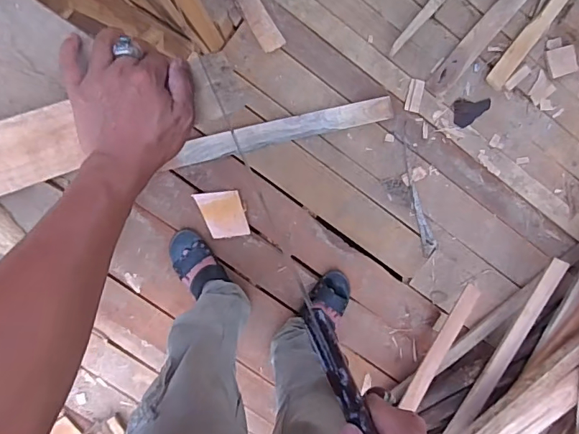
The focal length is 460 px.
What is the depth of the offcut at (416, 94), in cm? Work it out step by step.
Opposite edges: (418, 79), (410, 112)
Actual size ≈ 9.3 cm
Apparent size = √((418 − 410)² + (112 − 79)²) = 34 px
Distance from the camera = focal length × actual size ÷ apparent size = 460 × 9.3 ÷ 34 = 125.8 cm
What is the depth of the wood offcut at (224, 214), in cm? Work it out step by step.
Opposite edges: (215, 191), (227, 238)
Actual size ≈ 12.7 cm
Apparent size = √((227 − 215)² + (238 − 191)²) = 49 px
Distance from the camera = focal length × actual size ÷ apparent size = 460 × 12.7 ÷ 49 = 119.2 cm
